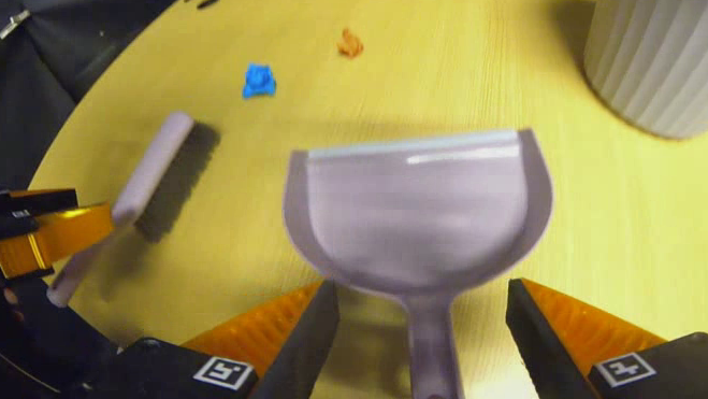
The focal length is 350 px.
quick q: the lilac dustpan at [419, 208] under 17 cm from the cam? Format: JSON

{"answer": false}

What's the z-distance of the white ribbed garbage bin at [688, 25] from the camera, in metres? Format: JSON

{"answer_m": 0.122}

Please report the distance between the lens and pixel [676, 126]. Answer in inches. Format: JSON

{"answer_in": 8.2}

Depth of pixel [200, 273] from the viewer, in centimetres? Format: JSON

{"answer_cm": 29.4}

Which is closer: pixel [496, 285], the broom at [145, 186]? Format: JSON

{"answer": "pixel [496, 285]"}

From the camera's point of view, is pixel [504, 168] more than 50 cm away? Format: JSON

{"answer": false}

